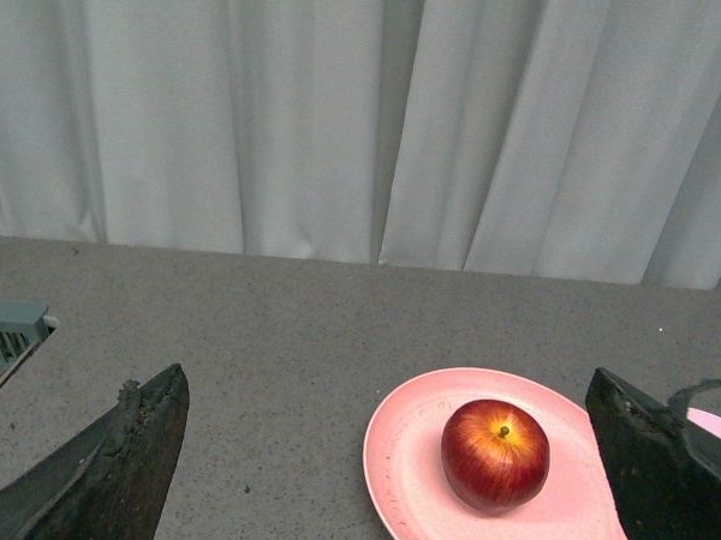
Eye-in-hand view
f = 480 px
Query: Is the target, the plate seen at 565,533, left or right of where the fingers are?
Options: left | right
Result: right
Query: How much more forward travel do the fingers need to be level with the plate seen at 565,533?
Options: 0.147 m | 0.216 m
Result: 0.147 m
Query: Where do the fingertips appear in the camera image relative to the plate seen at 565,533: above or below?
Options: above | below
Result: above
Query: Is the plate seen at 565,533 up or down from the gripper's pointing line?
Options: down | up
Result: down
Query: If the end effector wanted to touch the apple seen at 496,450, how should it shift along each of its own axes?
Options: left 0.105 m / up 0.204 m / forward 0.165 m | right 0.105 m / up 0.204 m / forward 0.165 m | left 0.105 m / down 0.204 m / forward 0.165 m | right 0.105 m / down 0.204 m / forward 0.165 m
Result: right 0.105 m / down 0.204 m / forward 0.165 m
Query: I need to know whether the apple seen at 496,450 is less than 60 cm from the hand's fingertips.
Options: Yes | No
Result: Yes
